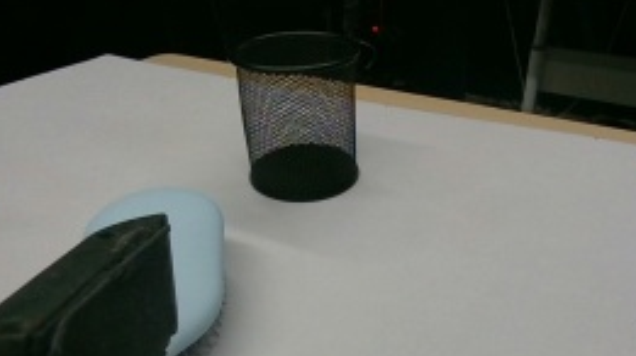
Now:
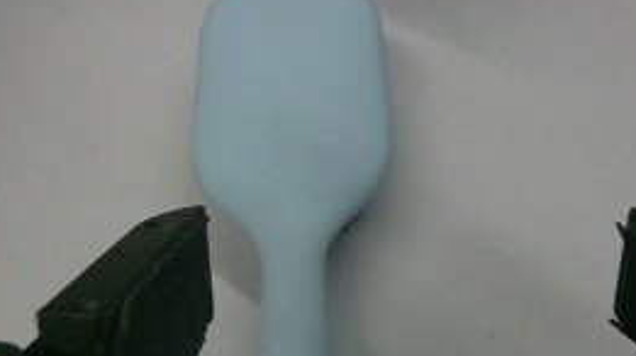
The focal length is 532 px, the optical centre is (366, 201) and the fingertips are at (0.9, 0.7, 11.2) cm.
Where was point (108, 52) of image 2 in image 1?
[2, 257]
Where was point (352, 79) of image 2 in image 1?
[193, 250]
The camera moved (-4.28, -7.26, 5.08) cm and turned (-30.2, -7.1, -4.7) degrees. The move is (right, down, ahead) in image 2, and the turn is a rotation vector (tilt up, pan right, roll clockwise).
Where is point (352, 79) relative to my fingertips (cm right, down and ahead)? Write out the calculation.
In image 1: (193, 250)
Lens distortion: small
With the camera's turn undone = (193, 250) rotated by (30.2, 7.1, 4.7) degrees = (260, -56)
Shift in y = -56 - 79 = -135 px
Pixels from centre = -56 - 201 = -257 px
Depth = (focal length × move down - pixels from centre × move ahead) / shift = (532 × (-7.26) - (-257) × 5.08) / (-135) = (-3862.32 - (-1305.56)) / (-135) = -2556.76 / (-135) = 18.9 cm
Right of the camera = (x - centre x) × depth / focal length = (352 - 366) × 18.9 / 532 = -0.5 cm
Down from the camera = (y - centre y) × depth / focal length = (79 - 201) × 18.9 / 532 = -4.3 cm
From the fingertips = (right, down, depth) - fingertips = (-0.5, -4.3, 18.9) - (0.9, 0.7, 11.2) = (-1.4, -5.0, 7.7) cm
Would the fingertips close on that exact spot? no
